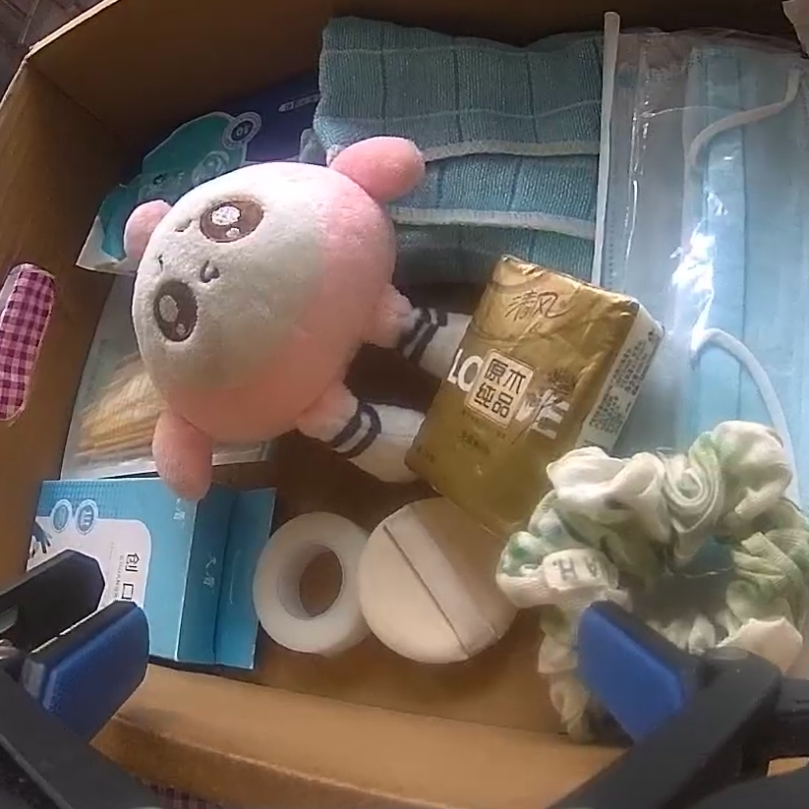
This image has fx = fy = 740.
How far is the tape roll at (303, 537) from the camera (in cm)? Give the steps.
True span ≈ 5.0 cm
Edge pixels: (309, 514), (311, 653)
Apparent span = √((311 - 309)² + (653 - 514)²) = 139 px
Depth = focal length × true span / apparent span = 740 × 5.0 / 139 = 26.6 cm
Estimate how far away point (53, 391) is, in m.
0.357
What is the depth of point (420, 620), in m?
0.219
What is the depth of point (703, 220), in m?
0.216
